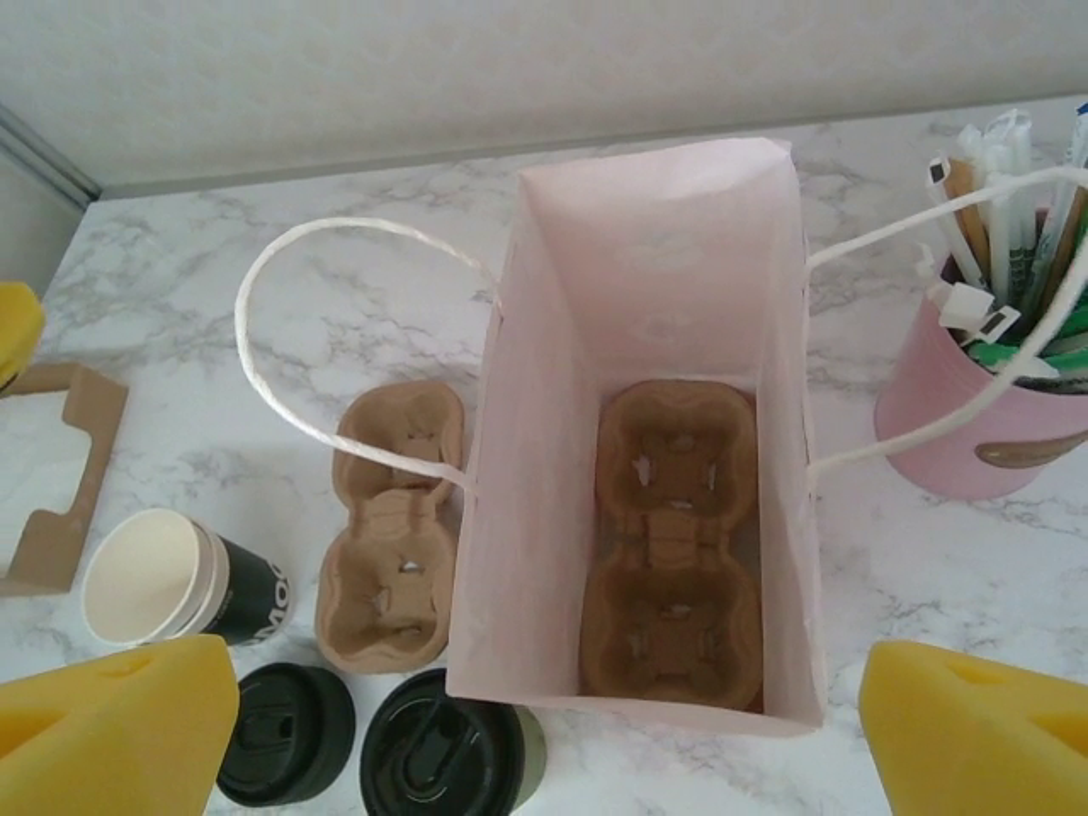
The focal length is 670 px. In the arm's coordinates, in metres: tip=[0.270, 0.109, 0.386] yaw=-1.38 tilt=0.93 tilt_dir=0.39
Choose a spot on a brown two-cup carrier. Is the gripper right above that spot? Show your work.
Brown two-cup carrier: pixel (672, 544)
Where the gripper would land: (650, 716)
Error right in the picture ≈ -0.004 m
Error up in the picture ≈ 0.111 m
Picture right, in the arm's axes = (cos(yaw), sin(yaw)) = (cos(-1.38), sin(-1.38)) = (0.190, -0.982)
Picture up, in the arm's axes = (-sin(yaw), cos(yaw)) = (0.982, 0.190)
Move = error right × picture right + error up × picture up = -0.004 × (0.190, -0.982) + 0.111 × (0.982, 0.190) = (0.108, 0.025) m
Goal = tip + move = (0.270, 0.109) + (0.108, 0.025) = (0.378, 0.134) m
Distance to move = √(0.108² + 0.025²) = 0.111 m
Lined up (within 0.02 m)? 0.111 ≥ 0.02, so no
